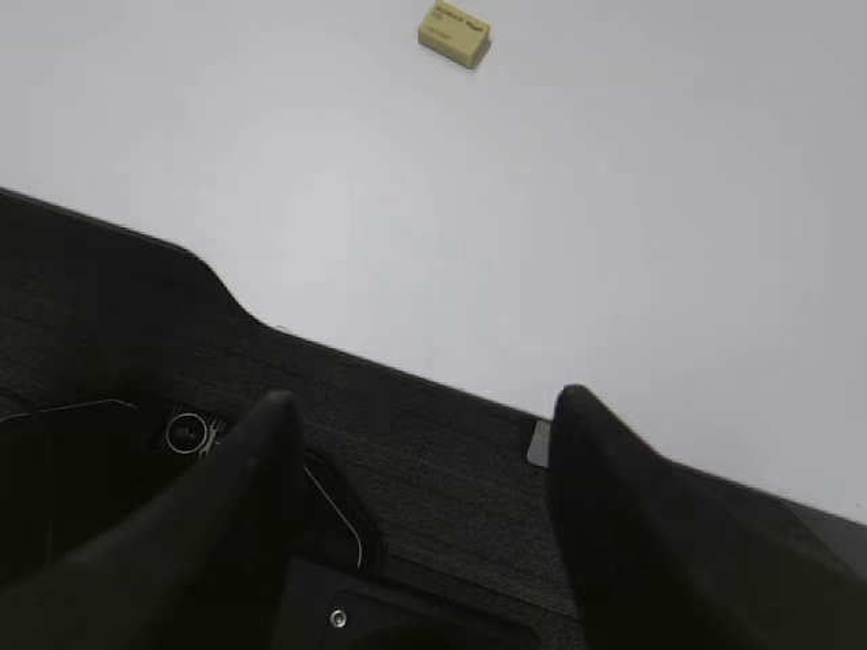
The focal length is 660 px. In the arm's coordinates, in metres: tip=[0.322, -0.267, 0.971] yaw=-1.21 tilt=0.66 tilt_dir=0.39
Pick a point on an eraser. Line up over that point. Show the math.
Eraser: at (455, 34)
Going straight down, the gripper lands at: (434, 455)
Error right in the picture ≈ 0.014 m
Error up in the picture ≈ 0.206 m
Picture right, in the arm's axes = (cos(yaw), sin(yaw)) = (cos(-1.21), sin(-1.21)) = (0.353, -0.936)
Picture up, in the arm's axes = (-sin(yaw), cos(yaw)) = (0.936, 0.353)
Move = error right × picture right + error up × picture up = 0.014 × (0.353, -0.936) + 0.206 × (0.936, 0.353) = (0.198, 0.060) m
Goal = tip + move = (0.322, -0.267) + (0.198, 0.060) = (0.520, -0.207) m
Length of the move = √(0.198² + 0.060²) = 0.207 m
Lined up already (within 0.02 m)? 0.207 ≥ 0.02, so no
